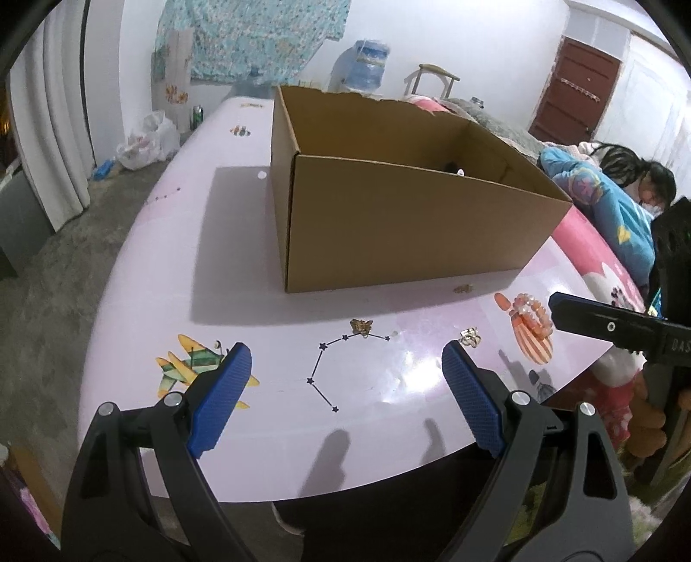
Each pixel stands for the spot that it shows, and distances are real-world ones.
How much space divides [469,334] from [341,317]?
113 mm

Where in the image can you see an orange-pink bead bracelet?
[531,314]

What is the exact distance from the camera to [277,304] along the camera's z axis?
193 millimetres

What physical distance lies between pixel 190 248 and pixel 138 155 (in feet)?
4.628

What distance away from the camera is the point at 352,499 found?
0.375ft

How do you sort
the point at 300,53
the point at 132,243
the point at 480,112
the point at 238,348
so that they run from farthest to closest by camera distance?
the point at 300,53
the point at 480,112
the point at 132,243
the point at 238,348

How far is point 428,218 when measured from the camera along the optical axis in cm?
17.1

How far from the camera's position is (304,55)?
1.399 meters

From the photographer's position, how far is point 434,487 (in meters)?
0.126

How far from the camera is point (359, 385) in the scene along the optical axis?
0.542 feet

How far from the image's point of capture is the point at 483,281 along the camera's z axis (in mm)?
259

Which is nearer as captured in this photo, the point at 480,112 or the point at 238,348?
the point at 238,348

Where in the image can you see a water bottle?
[364,65]

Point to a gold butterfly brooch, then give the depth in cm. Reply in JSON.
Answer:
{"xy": [362, 325], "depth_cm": 19.6}

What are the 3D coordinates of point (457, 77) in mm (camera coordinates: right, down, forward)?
(952, -1709, 1674)

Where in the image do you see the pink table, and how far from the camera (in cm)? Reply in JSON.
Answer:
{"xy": [182, 268], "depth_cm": 19.1}

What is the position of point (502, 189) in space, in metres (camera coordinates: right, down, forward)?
(0.112, -0.062, 0.162)

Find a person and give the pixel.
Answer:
[647, 191]

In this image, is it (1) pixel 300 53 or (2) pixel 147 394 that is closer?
(2) pixel 147 394

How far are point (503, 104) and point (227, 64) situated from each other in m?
2.576

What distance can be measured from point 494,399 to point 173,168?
1.326 ft

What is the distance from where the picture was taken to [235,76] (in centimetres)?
136.0

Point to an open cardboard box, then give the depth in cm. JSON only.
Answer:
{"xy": [401, 225], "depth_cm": 17.1}
